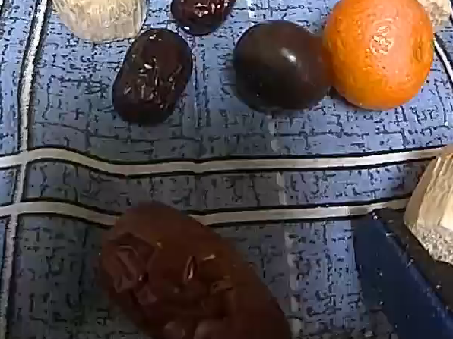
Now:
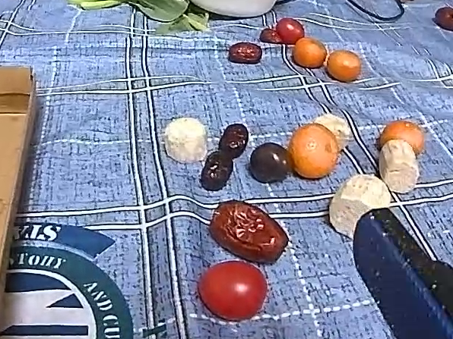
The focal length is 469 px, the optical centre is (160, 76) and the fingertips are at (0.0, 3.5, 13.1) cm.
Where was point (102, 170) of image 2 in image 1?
out of view
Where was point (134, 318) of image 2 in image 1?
out of view
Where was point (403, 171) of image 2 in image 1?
out of view
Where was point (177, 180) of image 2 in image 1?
[60, 97]
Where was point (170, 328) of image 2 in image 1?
out of view
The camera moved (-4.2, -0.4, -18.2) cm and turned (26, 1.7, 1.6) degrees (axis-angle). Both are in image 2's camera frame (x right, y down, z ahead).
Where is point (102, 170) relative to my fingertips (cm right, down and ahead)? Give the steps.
Same point in image 1: out of view, so can't triangulate
Depth ~ 30.9 cm
Right of the camera ~ -3.9 cm
Down from the camera ~ 6.4 cm
Offset = (right, down, depth) - fingertips = (-3.9, 6.4, 30.9) - (0.0, 3.5, 13.1) = (-3.9, 2.9, 17.8) cm
Is that point where the fingertips would close? no
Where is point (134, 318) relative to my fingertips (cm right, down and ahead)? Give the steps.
Same point in image 1: out of view, so can't triangulate
Depth ~ 20.6 cm
Right of the camera ~ -1.2 cm
Down from the camera ~ 11.9 cm
Offset = (right, down, depth) - fingertips = (-1.2, 11.9, 20.6) - (0.0, 3.5, 13.1) = (-1.2, 8.4, 7.5) cm
Is that point where the fingertips would close? no
